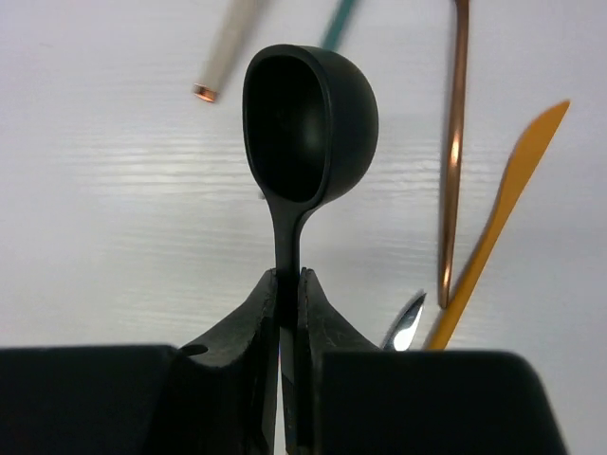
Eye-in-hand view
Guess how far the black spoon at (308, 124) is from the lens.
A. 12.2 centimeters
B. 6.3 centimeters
A
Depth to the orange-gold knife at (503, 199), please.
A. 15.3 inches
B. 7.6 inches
B
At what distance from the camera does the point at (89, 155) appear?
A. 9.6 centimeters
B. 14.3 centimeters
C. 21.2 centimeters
C
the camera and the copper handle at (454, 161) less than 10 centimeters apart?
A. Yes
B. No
B
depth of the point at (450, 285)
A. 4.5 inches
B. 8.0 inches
B
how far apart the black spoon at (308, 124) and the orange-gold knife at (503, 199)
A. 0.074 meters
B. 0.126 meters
B
